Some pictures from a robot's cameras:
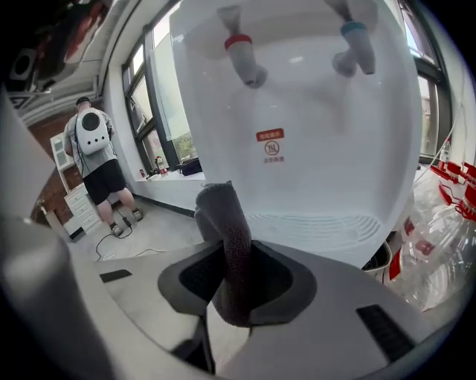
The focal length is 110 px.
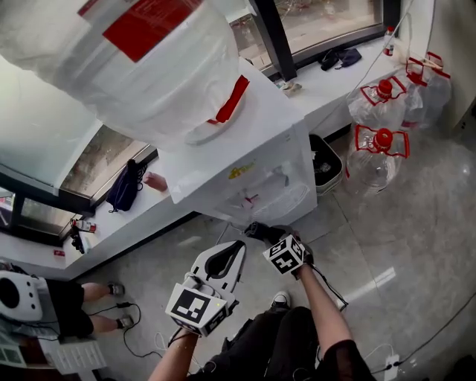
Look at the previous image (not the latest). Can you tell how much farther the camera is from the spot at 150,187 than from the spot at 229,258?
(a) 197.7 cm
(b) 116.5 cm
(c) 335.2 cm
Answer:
(b)
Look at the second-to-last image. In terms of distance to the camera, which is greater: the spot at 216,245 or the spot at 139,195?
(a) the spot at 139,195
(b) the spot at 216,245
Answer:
(a)
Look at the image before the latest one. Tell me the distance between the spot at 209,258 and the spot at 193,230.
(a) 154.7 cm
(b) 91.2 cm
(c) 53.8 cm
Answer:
(b)
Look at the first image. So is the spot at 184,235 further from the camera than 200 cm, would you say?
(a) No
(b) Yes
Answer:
(a)
